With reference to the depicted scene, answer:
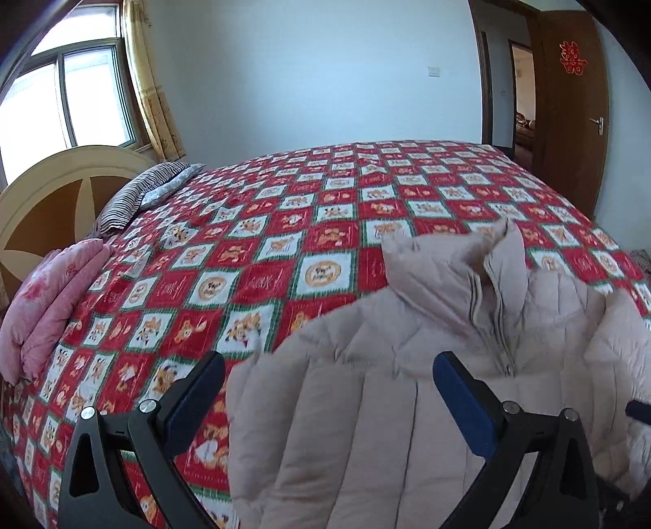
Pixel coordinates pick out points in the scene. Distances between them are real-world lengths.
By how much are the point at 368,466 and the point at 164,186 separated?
1.251m

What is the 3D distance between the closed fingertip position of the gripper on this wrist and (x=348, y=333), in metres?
0.115

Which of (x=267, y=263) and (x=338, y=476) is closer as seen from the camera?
(x=338, y=476)

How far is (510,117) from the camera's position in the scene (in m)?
2.460

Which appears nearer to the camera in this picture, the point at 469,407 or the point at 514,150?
the point at 469,407

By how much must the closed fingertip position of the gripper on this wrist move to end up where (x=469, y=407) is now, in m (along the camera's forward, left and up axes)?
(-0.062, -0.049, -0.009)

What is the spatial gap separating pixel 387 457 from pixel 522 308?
0.735ft

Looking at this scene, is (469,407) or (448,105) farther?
(448,105)

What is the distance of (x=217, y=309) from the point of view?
0.353 m

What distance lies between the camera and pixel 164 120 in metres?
1.162

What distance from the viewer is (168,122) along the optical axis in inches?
47.04

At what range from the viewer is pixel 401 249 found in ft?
0.825

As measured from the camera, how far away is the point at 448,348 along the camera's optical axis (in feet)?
0.718

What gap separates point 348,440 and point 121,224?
1.102 metres

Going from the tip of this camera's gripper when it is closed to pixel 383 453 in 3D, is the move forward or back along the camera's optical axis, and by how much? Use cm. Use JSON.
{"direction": "forward", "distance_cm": 2.1}

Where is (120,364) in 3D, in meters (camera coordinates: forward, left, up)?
(0.275, 0.326, -0.132)

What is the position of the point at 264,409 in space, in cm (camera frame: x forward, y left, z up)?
(17.4, 5.0, -10.1)

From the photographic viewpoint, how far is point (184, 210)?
73.0 centimetres

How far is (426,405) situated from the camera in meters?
0.178

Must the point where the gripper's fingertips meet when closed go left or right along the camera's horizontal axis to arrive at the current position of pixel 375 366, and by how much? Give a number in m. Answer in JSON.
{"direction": "right", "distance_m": 0.043}

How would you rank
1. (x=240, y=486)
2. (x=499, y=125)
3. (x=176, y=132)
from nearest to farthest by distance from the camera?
1. (x=240, y=486)
2. (x=176, y=132)
3. (x=499, y=125)

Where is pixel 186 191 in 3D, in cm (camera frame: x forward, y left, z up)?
(94.2, 63.0, 39.7)

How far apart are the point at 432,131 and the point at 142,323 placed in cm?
221.0

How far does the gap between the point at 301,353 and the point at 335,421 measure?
0.078m

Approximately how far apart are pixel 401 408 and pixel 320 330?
0.111 metres

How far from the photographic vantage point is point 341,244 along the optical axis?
404 mm

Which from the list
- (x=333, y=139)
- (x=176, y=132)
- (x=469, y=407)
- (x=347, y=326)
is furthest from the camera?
(x=333, y=139)
